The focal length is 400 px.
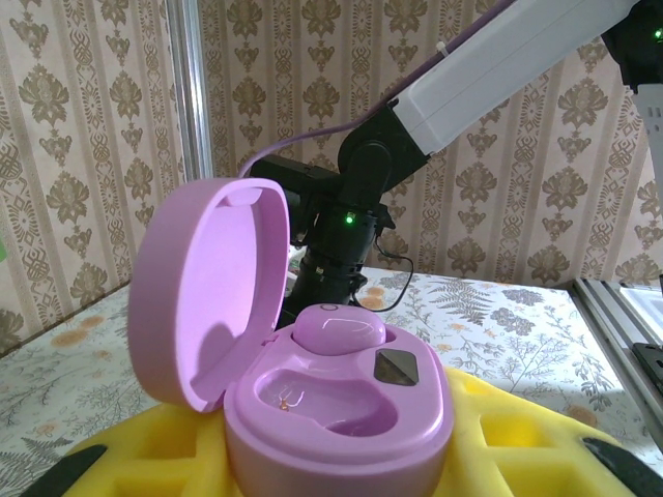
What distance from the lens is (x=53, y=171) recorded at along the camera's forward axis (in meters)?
0.537

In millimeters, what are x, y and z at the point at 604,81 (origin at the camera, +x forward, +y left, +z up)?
(601, -405, 253)

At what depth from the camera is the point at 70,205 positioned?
568 millimetres

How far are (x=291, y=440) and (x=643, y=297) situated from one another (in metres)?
0.762

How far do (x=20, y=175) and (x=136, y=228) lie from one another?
21.2cm

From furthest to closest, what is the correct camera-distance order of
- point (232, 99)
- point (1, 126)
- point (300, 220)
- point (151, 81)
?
1. point (232, 99)
2. point (151, 81)
3. point (1, 126)
4. point (300, 220)

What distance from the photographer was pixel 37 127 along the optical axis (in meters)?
0.511

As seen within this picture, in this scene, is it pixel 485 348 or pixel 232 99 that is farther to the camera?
pixel 232 99

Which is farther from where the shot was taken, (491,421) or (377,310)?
(377,310)

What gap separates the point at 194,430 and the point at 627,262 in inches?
31.24

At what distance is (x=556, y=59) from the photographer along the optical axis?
301 millimetres

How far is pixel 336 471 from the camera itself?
2.47 inches

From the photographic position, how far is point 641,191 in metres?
0.635

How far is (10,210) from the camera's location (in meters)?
0.489

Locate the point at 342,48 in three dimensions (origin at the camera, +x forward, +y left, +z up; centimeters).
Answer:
(68.4, -1.2, 34.2)

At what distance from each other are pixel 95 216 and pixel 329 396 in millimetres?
648

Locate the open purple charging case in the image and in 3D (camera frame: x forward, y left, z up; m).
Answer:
(342, 415), at (0.078, -0.001, -0.032)

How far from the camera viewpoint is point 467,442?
6.8 cm
